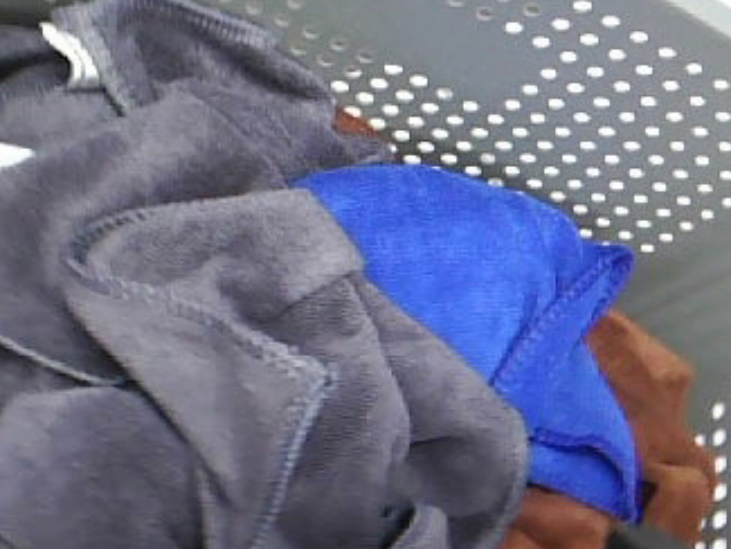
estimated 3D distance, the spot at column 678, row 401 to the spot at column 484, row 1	0.177 meters.
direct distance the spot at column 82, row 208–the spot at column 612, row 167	0.190 meters.
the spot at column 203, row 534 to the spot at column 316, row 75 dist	0.171 meters.
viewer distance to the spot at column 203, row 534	0.281 meters.
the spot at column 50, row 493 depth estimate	0.256 meters.
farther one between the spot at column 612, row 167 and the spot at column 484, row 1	The spot at column 612, row 167.
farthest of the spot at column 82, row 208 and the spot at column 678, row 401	The spot at column 678, row 401.
